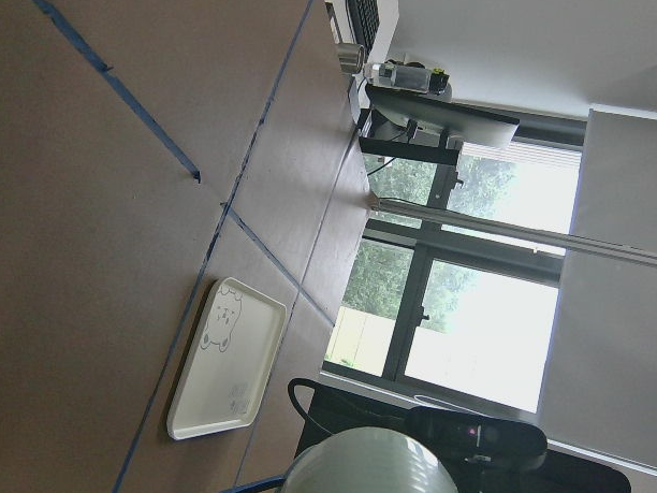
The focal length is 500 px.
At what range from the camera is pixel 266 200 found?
30.53 inches

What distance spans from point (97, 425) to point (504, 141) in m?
0.978

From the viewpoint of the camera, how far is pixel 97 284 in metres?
0.459

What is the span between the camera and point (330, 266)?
1.218m

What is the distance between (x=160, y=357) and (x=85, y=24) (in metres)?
0.362

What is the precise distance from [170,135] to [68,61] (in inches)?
5.63

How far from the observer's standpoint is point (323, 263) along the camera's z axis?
3.769 feet

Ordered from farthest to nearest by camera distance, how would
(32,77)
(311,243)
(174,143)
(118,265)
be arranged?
(311,243)
(174,143)
(118,265)
(32,77)

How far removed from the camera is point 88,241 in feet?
1.435

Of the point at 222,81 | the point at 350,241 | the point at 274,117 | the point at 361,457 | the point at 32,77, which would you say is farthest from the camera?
the point at 350,241

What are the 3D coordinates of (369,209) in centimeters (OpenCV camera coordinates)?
(12.4, -10.9, 149.7)

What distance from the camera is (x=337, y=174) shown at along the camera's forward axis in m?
1.109

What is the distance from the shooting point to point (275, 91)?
723 millimetres

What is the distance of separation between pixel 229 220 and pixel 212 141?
122 millimetres

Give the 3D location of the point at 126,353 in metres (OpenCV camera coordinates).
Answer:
(-0.212, 0.112, 0.522)

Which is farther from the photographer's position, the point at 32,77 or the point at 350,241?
the point at 350,241

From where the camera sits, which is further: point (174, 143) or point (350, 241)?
point (350, 241)

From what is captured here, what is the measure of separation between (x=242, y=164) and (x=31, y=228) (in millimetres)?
330

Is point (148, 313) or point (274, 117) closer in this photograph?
point (148, 313)

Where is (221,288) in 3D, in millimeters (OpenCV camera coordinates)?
(-147, 58, 688)

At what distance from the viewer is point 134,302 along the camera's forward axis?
1.696 feet

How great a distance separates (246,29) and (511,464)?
0.545m

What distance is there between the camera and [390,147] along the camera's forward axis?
1.292 meters
